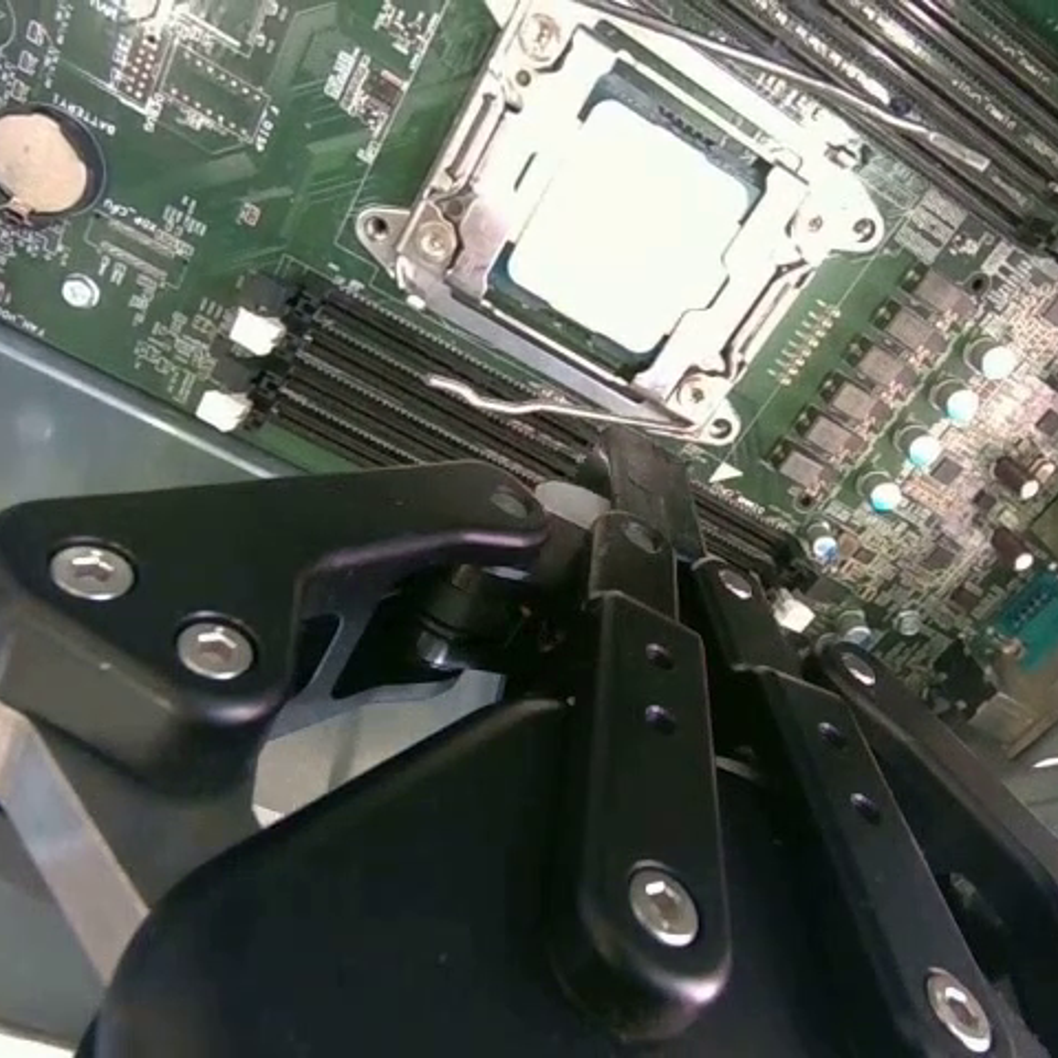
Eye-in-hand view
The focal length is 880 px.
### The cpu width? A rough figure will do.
4 centimetres.

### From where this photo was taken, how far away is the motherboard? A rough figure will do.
19 centimetres.

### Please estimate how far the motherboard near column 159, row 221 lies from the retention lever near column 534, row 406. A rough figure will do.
9 centimetres.

